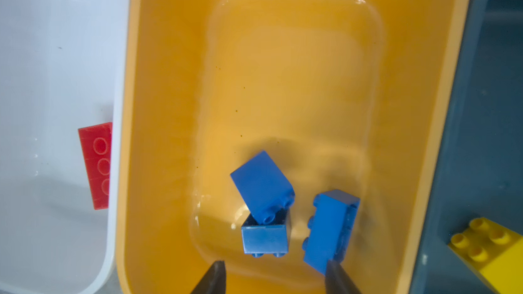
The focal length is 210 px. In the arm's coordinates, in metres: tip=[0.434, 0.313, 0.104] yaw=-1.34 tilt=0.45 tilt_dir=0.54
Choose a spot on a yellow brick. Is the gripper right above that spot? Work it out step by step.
Yellow brick: at (500, 255)
Where the gripper would land: (284, 228)
Error right in the picture: about 0.132 m
Error up in the picture: about -0.010 m
Picture right, in the arm's axes = (cos(yaw), sin(yaw)) = (cos(-1.34), sin(-1.34)) = (0.229, -0.973)
Picture up, in the arm's axes = (-sin(yaw), cos(yaw)) = (0.973, 0.229)
Move = error right * picture right + error up * picture up = 0.132 * (0.229, -0.973) + (-0.010) * (0.973, 0.229) = (0.020, -0.131) m
Target = tip + move = (0.434, 0.313) + (0.020, -0.131) = (0.454, 0.182) m
Length of the move = sqrt(0.020^2 + (-0.131)^2) = 0.133 m
Lined up (within 0.02 m)? 0.133 >= 0.02, so no
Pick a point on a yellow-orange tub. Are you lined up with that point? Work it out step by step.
Yellow-orange tub: at (300, 62)
Where the gripper would land: (284, 228)
Error right in the picture: about 0.011 m
Error up in the picture: about 0.113 m
Picture right, in the arm's axes = (cos(yaw), sin(yaw)) = (cos(-1.34), sin(-1.34)) = (0.229, -0.973)
Picture up, in the arm's axes = (-sin(yaw), cos(yaw)) = (0.973, 0.229)
Move = error right * picture right + error up * picture up = 0.011 * (0.229, -0.973) + 0.113 * (0.973, 0.229) = (0.112, 0.015) m
Target = tip + move = (0.434, 0.313) + (0.112, 0.015) = (0.546, 0.328) m
Length of the move = sqrt(0.112^2 + 0.015^2) = 0.113 m
Lined up (within 0.02 m)? 0.113 >= 0.02, so no
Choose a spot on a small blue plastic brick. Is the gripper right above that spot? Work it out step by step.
Small blue plastic brick: at (264, 187)
Where the gripper would land: (284, 228)
Error right in the picture: about -0.013 m
Error up in the picture: about 0.026 m
Picture right, in the arm's axes = (cos(yaw), sin(yaw)) = (cos(-1.34), sin(-1.34)) = (0.229, -0.973)
Picture up, in the arm's axes = (-sin(yaw), cos(yaw)) = (0.973, 0.229)
Move = error right * picture right + error up * picture up = -0.013 * (0.229, -0.973) + 0.026 * (0.973, 0.229) = (0.022, 0.019) m
Target = tip + move = (0.434, 0.313) + (0.022, 0.019) = (0.456, 0.332) m
Length of the move = sqrt(0.022^2 + 0.019^2) = 0.029 m
Lined up (within 0.02 m)? 0.029 >= 0.02, so no
